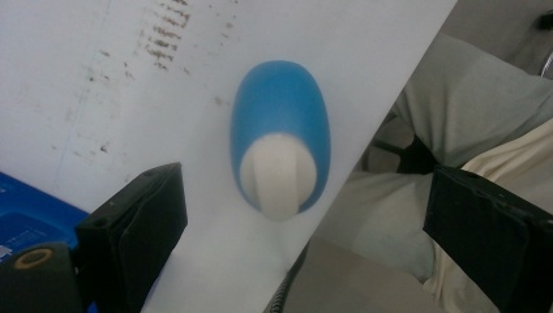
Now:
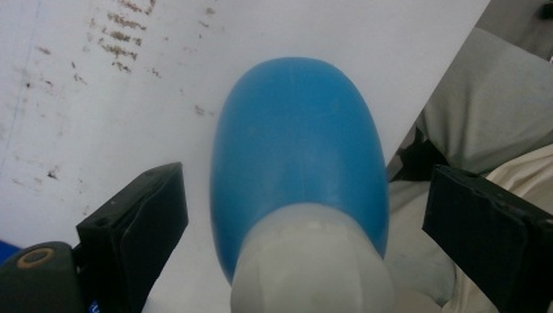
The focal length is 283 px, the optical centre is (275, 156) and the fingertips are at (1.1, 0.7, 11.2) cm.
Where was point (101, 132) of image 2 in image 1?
[143, 116]
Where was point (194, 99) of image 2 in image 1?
[215, 92]
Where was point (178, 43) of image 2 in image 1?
[204, 49]
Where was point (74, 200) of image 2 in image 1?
[119, 169]
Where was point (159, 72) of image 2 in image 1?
[189, 70]
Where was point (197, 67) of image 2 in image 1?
[218, 67]
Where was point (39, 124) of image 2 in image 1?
[97, 109]
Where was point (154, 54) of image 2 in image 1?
[186, 57]
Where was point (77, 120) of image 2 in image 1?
[125, 107]
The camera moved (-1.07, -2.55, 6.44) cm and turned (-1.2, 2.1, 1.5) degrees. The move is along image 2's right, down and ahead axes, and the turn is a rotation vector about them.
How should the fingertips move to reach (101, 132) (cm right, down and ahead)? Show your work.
Match in image 1: (143, 116)
Lens distortion: small
With the camera's turn undone = (143, 116) rotated by (1.2, -2.1, -1.5) degrees = (129, 113)
Shift in x = 129 − 101 = 28 px
Pixels from centre = 129 − 275 = -146 px
Depth = (focal length × move right − pixels from centre × move ahead) ÷ shift = (283 × (-1.07) − (-146) × 6.44) ÷ 28 = (-302.81 − (-940.24)) ÷ 28 = 637.43 ÷ 28 = 22.8 cm
Right of the camera ≈ -14.2 cm
Down from the camera ≈ -1.9 cm
From the fingertips = (right, down, depth) − fingertips = (-14.2, -1.9, 22.8) − (1.1, 0.7, 11.2) = (-15.3, -2.6, 11.6) cm
If I closed now, would that point be between the fingertips? no
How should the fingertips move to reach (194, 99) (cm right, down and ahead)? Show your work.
Match in image 1: (215, 92)
Lens distortion: small
With the camera's turn undone = (215, 92) rotated by (1.2, -2.1, -1.5) degrees = (202, 87)
Shift in y = 87 − 99 = -12 px
Pixels from centre = 87 − 156 = -69 px
Depth = (focal length × move down − pixels from centre × move ahead) ÷ shift = (283 × (-2.55) − (-69) × 6.44) ÷ (-12) = (-721.65 − (-444.36)) ÷ (-12) = -277.29 ÷ (-12) = 23.1 cm
Right of the camera = (x − centre x) × depth ÷ focal length = (194 − 275) × 23.1 ÷ 283 = -6.6 cm
Down from the camera = (y − centre y) × depth ÷ focal length = (99 − 156) × 23.1 ÷ 283 = -4.7 cm
From the fingertips = (right, down, depth) − fingertips = (-6.6, -4.7, 23.1) − (1.1, 0.7, 11.2) = (-7.7, -5.4, 11.9) cm
If I closed now, would that point be between the fingertips? no
